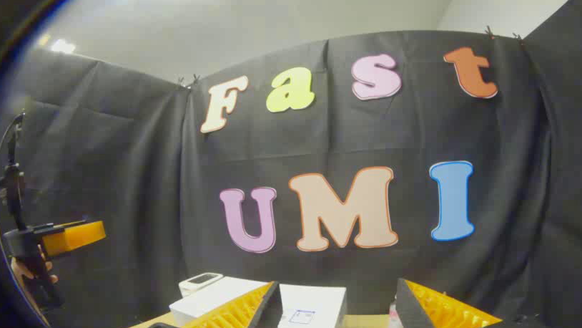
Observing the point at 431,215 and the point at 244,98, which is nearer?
the point at 431,215

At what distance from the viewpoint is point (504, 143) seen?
52.8 centimetres

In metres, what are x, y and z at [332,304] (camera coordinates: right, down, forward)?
(0.087, 0.393, 0.463)

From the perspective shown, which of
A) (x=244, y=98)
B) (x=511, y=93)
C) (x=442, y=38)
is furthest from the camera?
(x=244, y=98)

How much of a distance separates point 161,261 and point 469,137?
1486 mm

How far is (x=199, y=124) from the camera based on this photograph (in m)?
1.156

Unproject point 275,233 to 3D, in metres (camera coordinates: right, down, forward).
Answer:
(-0.067, 0.303, 0.848)

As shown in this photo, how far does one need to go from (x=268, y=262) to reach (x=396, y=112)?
818 millimetres

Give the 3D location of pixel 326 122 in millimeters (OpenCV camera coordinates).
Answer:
(127, -178, 831)

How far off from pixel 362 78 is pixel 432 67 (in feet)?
0.940

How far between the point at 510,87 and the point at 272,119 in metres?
0.994

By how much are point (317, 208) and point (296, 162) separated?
8.29 inches

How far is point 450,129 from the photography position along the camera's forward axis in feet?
2.062

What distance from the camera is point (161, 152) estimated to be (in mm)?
1079

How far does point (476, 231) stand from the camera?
0.535 metres

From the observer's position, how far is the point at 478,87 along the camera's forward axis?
23.30 inches

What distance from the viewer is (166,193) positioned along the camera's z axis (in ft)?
3.495

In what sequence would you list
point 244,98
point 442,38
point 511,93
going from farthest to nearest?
point 244,98
point 442,38
point 511,93

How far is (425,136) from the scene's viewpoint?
2.179 feet

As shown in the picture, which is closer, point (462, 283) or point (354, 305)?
point (462, 283)

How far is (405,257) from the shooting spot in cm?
63.2

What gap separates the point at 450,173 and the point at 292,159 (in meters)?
0.568

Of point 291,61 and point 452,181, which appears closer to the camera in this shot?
point 452,181
